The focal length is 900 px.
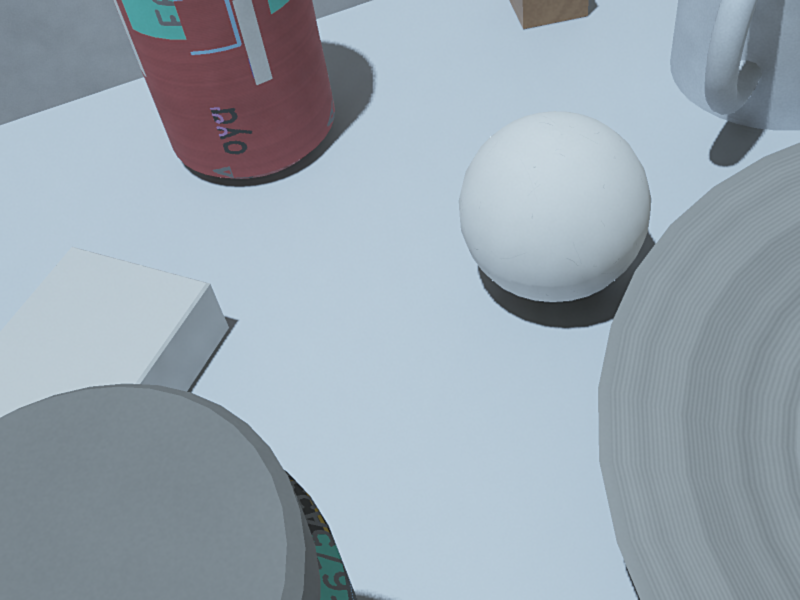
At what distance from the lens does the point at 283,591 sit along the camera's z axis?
0.366ft

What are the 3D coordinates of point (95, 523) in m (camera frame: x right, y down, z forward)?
(-0.041, 0.030, 0.121)

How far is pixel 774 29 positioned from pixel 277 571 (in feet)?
0.847

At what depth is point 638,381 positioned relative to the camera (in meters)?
0.238

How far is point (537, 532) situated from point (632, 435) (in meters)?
0.036

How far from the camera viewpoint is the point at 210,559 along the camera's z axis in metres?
0.115

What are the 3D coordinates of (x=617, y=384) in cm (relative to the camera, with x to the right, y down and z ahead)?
(5.7, 2.2, 23.6)

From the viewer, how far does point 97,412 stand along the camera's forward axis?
0.434 ft

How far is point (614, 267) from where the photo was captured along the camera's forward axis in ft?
0.837

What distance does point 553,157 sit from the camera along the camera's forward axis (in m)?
0.245

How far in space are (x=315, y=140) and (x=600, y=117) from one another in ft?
0.351

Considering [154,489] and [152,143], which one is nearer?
[154,489]

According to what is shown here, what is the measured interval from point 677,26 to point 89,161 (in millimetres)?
232

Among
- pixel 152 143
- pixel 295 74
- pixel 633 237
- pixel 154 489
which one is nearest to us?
pixel 154 489

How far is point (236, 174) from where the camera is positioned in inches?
12.97

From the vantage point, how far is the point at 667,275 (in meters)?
0.259

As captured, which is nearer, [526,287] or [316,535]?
[316,535]
